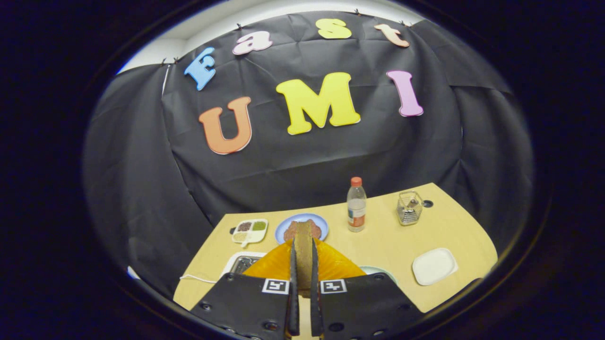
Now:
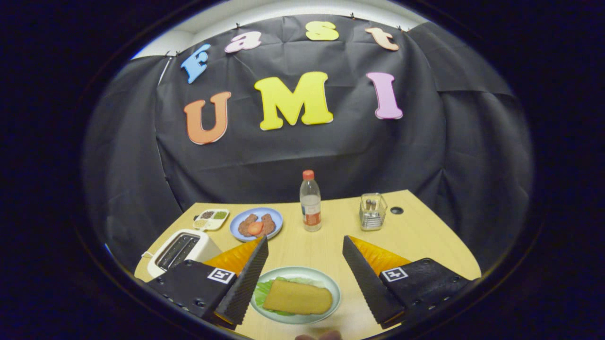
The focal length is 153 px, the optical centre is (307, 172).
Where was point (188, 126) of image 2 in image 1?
[207, 136]
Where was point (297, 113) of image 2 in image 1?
[324, 115]
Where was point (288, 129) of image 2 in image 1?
[317, 132]
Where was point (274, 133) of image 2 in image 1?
[302, 137]
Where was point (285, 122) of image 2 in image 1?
[314, 125]
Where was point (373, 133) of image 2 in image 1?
[399, 131]
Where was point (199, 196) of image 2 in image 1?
[228, 207]
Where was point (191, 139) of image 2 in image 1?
[212, 149]
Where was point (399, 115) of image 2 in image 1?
[420, 112]
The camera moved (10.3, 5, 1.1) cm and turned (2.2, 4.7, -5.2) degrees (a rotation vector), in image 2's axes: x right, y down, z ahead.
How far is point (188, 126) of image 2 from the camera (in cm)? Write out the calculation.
In image 1: (207, 136)
Lens distortion: too large to triangulate
Depth by eye ~ 65.3 cm
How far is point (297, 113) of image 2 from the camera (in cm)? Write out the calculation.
In image 1: (324, 115)
Lens distortion: too large to triangulate
Depth by eye ~ 69.1 cm
